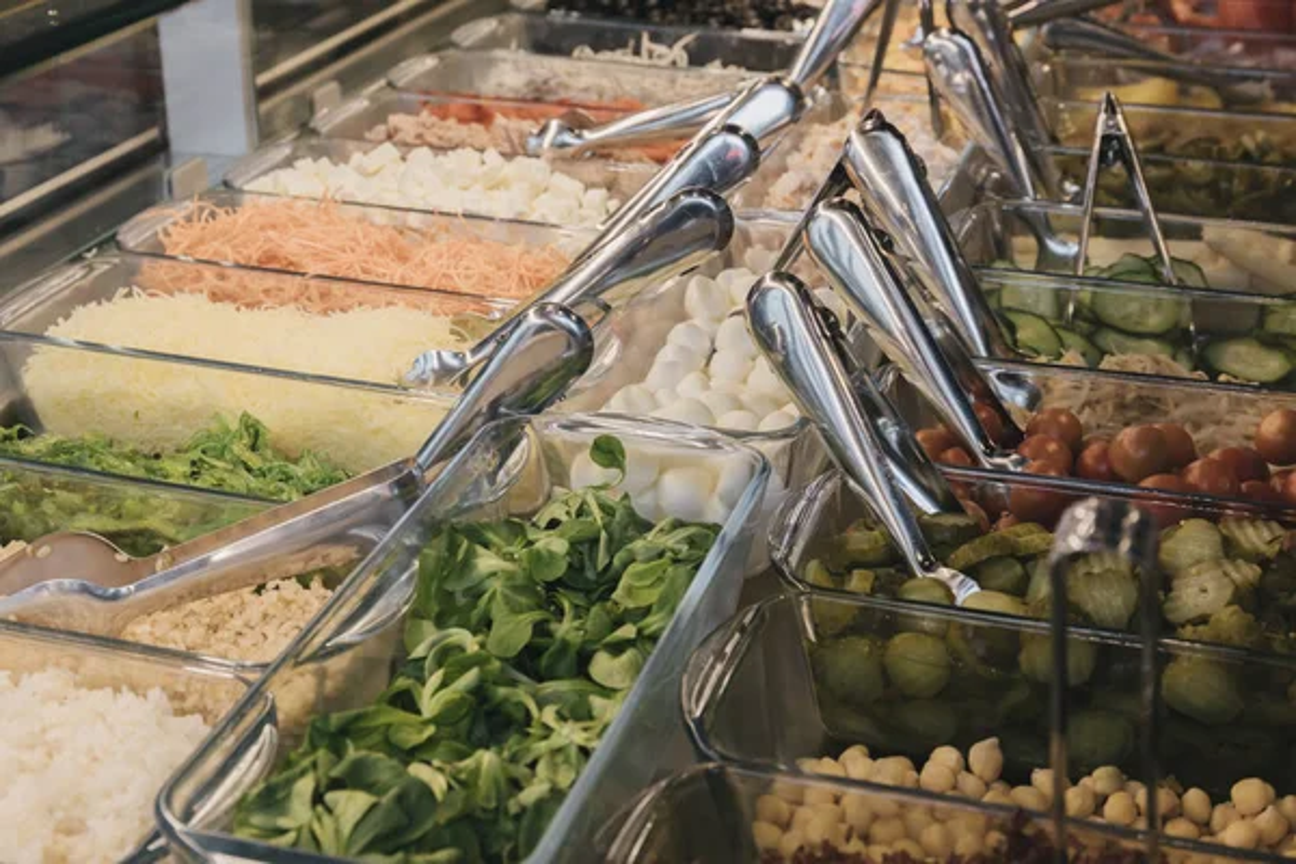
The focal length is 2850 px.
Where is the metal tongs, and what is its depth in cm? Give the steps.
Pixel: (843, 415)
Endpoints: (761, 281), (960, 601)
Apparent size = √((960 - 761)² + (601 - 281)²) = 377 px
Actual size ≈ 20.0 cm
Distance = focal length × actual size / apparent size = 2850 × 20.0 / 377 = 151.2 cm
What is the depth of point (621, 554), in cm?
149.1
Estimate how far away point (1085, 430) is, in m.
1.687
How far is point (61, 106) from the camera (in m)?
1.970
